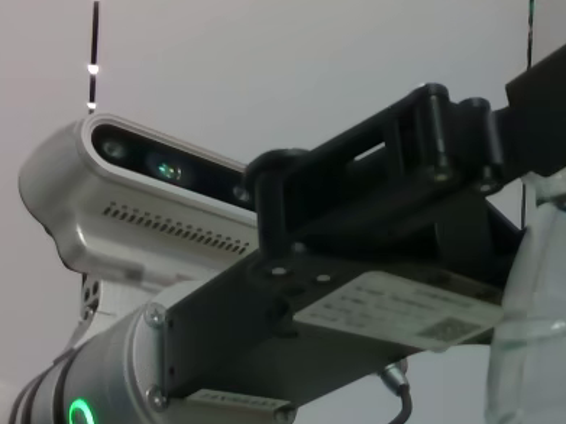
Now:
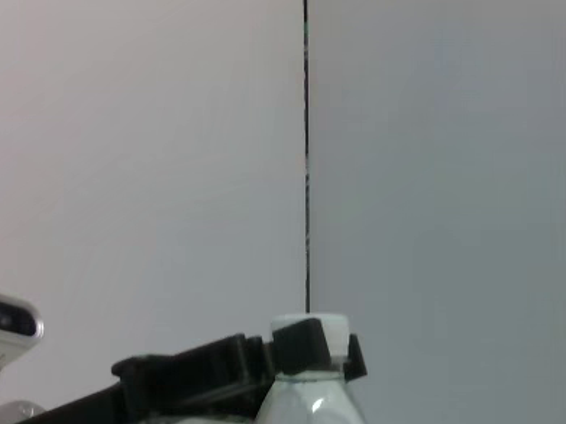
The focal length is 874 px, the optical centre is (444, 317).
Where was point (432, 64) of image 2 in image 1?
out of view
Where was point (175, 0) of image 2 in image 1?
out of view
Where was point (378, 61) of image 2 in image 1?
out of view
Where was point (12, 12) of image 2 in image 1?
out of view
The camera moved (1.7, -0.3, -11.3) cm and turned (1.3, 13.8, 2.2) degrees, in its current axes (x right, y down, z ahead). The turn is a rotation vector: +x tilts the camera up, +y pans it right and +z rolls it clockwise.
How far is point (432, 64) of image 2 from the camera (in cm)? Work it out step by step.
Match in image 1: out of view, so can't triangulate
Depth ≈ 82.4 cm
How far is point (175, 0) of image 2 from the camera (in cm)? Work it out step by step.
Match in image 1: out of view, so can't triangulate
Depth ≈ 91.1 cm
